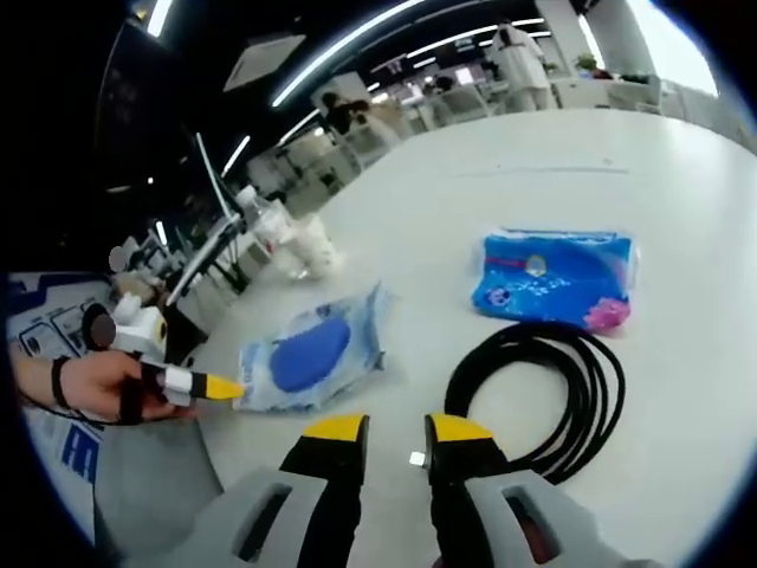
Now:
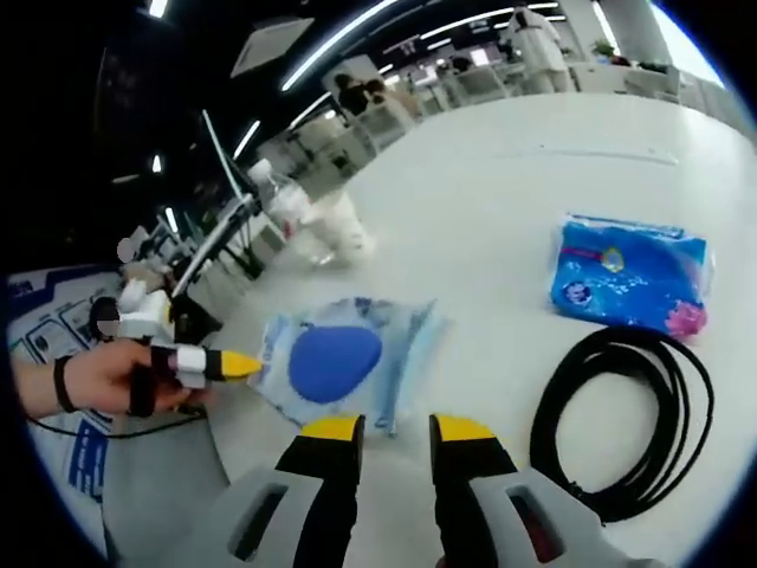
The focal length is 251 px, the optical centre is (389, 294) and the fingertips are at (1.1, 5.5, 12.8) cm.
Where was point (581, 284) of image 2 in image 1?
[502, 288]
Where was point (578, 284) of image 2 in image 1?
[500, 288]
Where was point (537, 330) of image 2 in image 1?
[463, 328]
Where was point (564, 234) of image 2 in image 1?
[486, 247]
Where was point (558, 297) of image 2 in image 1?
[481, 300]
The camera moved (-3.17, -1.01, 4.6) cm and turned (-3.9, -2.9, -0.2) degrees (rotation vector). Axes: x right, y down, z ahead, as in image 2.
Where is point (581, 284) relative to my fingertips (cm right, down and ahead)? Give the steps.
In image 1: (502, 288)
Lens distortion: too large to triangulate
Depth ≈ 13.5 cm
Right of the camera ≈ 13.2 cm
Down from the camera ≈ -0.7 cm
From the fingertips = (right, down, depth) - fingertips = (13.2, -0.7, 13.5) - (1.1, 5.5, 12.8) = (12.1, -6.2, 0.7) cm
Between the fingers? no
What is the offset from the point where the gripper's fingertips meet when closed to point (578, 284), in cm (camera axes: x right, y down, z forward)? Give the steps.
In image 1: (500, 288)
Lens distortion: too large to triangulate
Depth ≈ 13.6 cm
Right of the camera ≈ 13.0 cm
Down from the camera ≈ -0.7 cm
From the fingertips = (right, down, depth) - fingertips = (13.0, -0.7, 13.6) - (1.1, 5.5, 12.8) = (11.9, -6.2, 0.8) cm
Between the fingers? no
